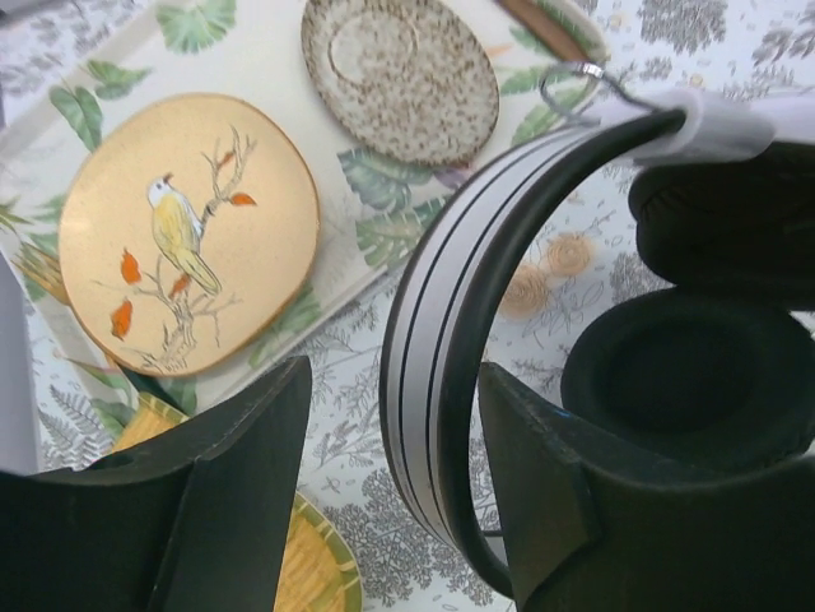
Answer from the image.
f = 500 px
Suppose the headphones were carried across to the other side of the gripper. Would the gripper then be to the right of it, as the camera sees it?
yes
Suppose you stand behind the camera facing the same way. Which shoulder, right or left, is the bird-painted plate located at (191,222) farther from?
right
